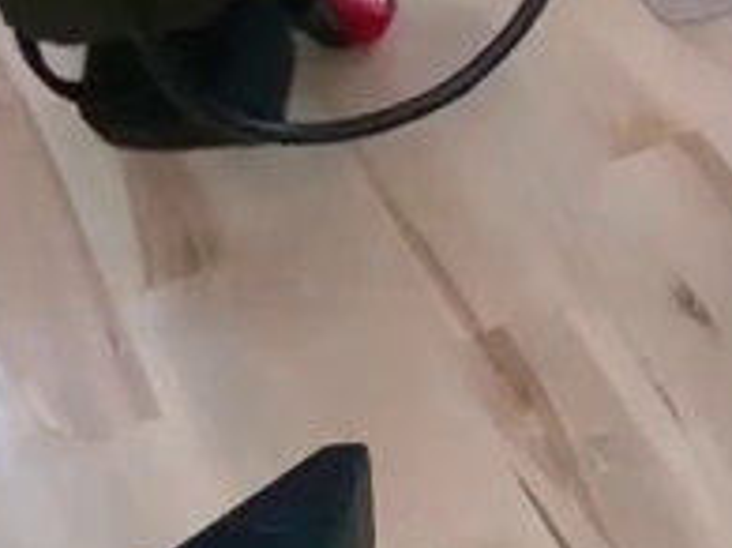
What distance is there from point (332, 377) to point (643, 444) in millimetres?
101

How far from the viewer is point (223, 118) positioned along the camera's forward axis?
374 mm

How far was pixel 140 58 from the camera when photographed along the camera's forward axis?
380 mm

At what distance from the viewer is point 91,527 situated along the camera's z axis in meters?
0.367

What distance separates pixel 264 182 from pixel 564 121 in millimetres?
114

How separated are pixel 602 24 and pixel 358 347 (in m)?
0.183

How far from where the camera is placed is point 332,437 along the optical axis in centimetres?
38.2

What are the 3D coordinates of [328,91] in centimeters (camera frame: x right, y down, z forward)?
(-1.2, -6.9, 47.2)

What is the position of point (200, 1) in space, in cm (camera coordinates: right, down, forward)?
(-3.9, -6.7, 31.1)

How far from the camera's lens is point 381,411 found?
0.387 m

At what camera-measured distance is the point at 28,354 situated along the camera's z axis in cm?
40.6

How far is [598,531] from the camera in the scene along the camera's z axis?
357 mm

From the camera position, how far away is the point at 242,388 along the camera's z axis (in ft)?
1.292

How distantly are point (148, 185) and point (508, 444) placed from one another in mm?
162

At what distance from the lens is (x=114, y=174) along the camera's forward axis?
0.450 meters

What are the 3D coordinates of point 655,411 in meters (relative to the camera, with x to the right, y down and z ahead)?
(0.093, 0.044, 0.381)
